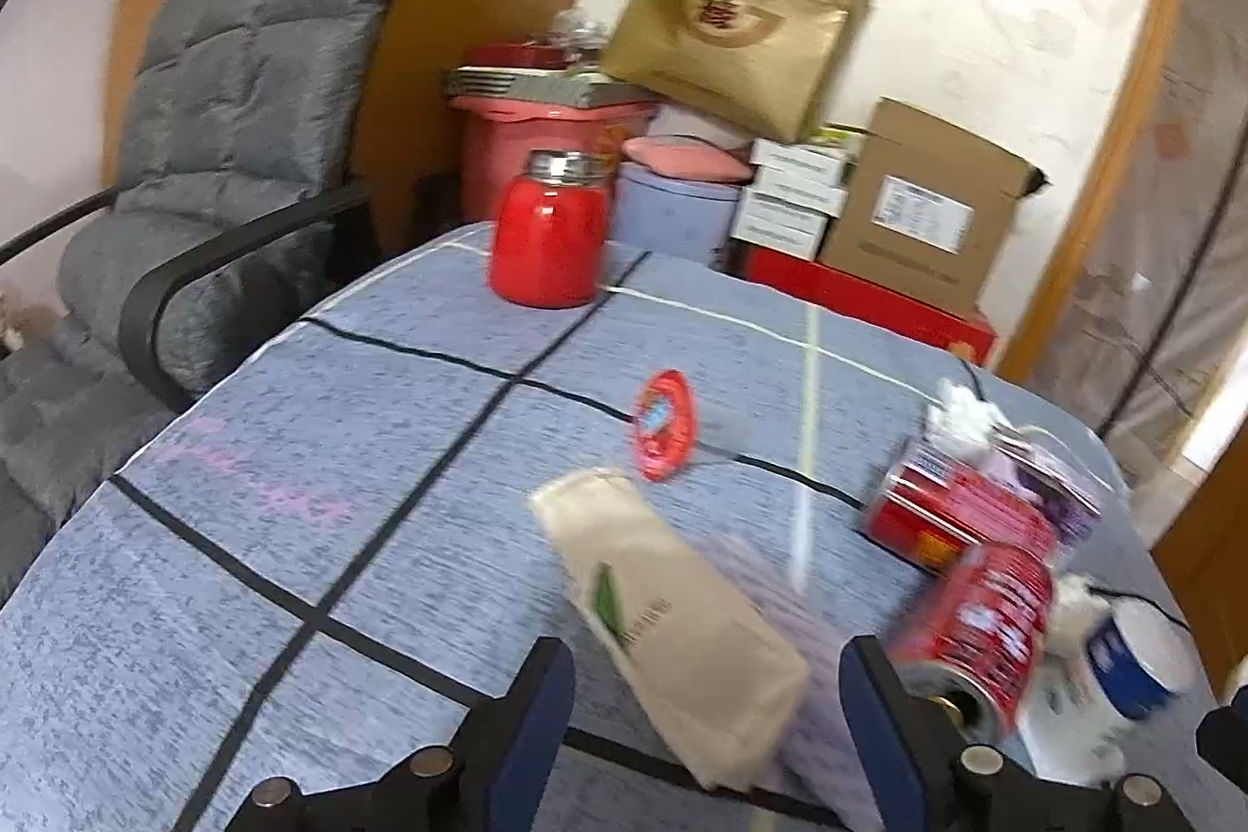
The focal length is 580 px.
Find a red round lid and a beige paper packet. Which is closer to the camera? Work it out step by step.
Red round lid: pixel (667, 427), depth ≈ 24.6 cm
Beige paper packet: pixel (667, 620), depth ≈ 13.6 cm
Depths: 13.6 < 24.6
Closer to the camera: beige paper packet
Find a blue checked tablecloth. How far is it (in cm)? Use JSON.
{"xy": [249, 592], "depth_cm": 15.2}
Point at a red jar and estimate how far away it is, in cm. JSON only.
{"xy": [549, 235], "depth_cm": 33.7}
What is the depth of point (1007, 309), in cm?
89.3
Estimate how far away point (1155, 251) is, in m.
0.933
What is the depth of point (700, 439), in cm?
28.7
